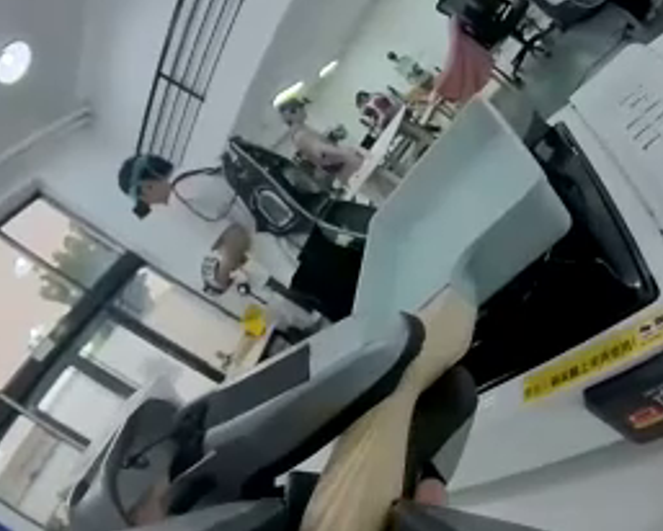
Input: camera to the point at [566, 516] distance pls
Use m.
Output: The camera is 0.17 m from the point at [566, 516].
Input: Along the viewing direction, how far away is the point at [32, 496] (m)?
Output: The point at [32, 496] sits about 2.78 m away.
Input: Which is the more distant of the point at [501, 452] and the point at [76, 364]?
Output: The point at [76, 364], by depth.
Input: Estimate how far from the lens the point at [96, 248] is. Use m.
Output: It's 4.74 m away.
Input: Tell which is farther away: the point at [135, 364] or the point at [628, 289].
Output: The point at [135, 364].
